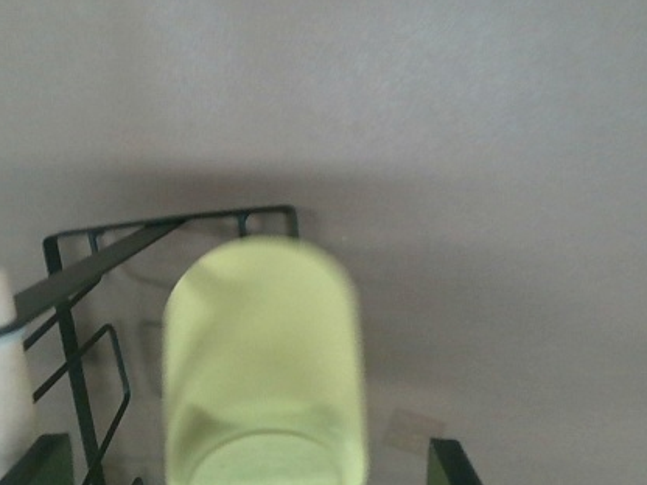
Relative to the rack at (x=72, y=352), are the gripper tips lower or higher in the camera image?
Lower.
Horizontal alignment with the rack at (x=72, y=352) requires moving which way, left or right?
Left.
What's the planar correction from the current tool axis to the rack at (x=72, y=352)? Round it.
Left: 11 cm; down: 2 cm.
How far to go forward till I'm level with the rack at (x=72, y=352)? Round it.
16 cm.
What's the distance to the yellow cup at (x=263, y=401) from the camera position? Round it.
17 cm.
